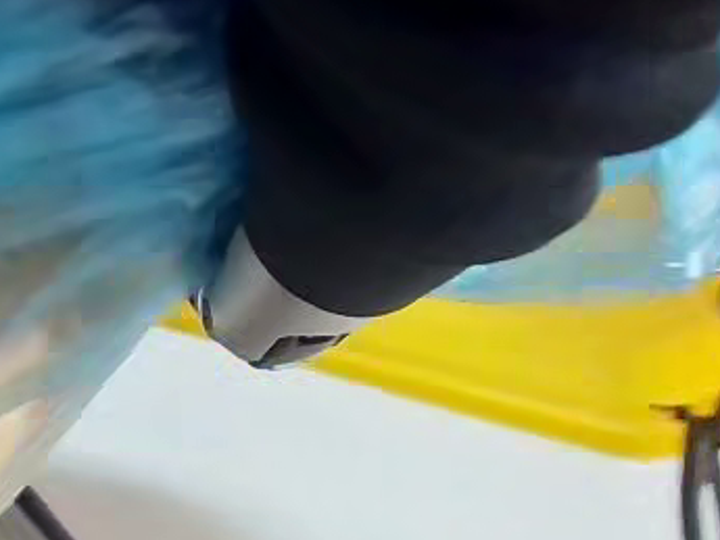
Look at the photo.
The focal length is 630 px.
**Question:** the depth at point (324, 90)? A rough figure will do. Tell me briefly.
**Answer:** The camera sees point (324, 90) at a depth of 6 centimeters.

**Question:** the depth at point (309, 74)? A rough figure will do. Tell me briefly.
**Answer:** The camera sees point (309, 74) at a depth of 6 centimeters.

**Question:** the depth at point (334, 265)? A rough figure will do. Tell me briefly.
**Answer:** The camera sees point (334, 265) at a depth of 8 centimeters.

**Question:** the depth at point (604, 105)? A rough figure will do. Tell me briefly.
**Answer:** The camera sees point (604, 105) at a depth of 7 centimeters.

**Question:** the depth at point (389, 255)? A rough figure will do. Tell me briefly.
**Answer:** The camera sees point (389, 255) at a depth of 8 centimeters.

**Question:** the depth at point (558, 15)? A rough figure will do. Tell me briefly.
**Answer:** The camera sees point (558, 15) at a depth of 6 centimeters.

